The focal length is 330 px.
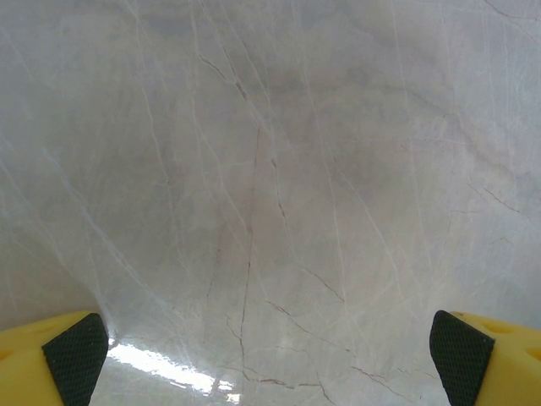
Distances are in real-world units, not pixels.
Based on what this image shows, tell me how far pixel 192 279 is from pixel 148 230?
0.82 inches

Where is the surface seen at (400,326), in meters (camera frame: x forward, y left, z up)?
(0.144, -0.059, -0.054)

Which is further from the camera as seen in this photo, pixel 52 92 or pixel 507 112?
pixel 507 112

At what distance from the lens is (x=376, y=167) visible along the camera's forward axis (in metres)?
0.121

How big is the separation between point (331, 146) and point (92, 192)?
7.4cm

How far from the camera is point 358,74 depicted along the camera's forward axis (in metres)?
0.111

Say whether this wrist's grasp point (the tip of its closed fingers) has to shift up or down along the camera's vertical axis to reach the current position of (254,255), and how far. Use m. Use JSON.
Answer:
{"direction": "up", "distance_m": 0.018}

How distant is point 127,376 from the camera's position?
10.0 cm

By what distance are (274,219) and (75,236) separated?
0.058 metres

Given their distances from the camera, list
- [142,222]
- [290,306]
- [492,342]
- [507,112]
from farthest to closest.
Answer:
1. [507,112]
2. [290,306]
3. [142,222]
4. [492,342]

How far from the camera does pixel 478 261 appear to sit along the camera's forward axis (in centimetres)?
15.6

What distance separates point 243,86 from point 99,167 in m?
0.046

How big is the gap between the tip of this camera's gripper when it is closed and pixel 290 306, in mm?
27

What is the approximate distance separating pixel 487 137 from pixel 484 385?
0.109 metres

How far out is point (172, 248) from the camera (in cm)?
9.8

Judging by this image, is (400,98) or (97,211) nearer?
(97,211)

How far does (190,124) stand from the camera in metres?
0.093

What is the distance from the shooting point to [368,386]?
144mm

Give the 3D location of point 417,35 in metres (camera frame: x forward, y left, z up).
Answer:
(0.117, -0.054, 0.060)

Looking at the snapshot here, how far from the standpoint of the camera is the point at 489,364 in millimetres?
70

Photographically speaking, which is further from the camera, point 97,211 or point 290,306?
point 290,306

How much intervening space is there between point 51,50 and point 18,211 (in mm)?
40

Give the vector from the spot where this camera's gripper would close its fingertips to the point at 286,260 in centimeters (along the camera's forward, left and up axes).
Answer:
(2.2, -0.7, 1.6)

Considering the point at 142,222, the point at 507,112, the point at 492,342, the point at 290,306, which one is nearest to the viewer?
the point at 492,342

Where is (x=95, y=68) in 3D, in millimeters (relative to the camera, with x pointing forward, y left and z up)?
(81, 42, 33)

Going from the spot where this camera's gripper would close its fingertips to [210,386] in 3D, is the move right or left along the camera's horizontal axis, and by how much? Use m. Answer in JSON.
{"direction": "left", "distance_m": 0.020}

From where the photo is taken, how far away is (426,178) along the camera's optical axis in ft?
0.434
